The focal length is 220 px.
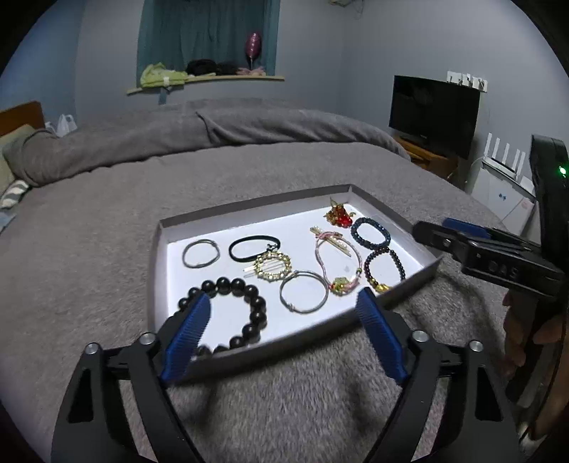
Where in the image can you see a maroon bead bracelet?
(386,267)

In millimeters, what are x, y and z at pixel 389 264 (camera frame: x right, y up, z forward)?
(125, -34, 238)

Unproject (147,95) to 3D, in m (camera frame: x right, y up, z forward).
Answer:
(-1.336, 1.355, 1.486)

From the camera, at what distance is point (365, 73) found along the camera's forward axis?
65.55 inches

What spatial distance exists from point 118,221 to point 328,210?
357 millimetres

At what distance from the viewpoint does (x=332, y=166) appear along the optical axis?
514 mm

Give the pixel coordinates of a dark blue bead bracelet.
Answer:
[370, 233]

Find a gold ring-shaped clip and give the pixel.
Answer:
(273, 266)

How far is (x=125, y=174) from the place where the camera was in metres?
0.480

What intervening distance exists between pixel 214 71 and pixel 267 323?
8.017 ft

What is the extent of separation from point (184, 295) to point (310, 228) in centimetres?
17.8

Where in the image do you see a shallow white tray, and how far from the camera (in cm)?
[249, 210], 28.9 cm

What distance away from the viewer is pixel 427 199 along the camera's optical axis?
38.7 centimetres

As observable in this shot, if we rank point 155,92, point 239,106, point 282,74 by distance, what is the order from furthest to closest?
point 282,74 > point 155,92 > point 239,106

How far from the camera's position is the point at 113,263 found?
0.222 meters

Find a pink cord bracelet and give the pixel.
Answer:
(333, 264)

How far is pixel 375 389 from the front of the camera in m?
0.123

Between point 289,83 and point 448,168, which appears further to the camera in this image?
point 289,83

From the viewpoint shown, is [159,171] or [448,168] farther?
[448,168]

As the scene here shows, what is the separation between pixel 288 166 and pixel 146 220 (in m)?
0.338

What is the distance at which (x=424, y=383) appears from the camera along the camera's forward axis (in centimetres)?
4.3

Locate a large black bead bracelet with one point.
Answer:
[258, 306]

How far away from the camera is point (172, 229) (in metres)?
0.254
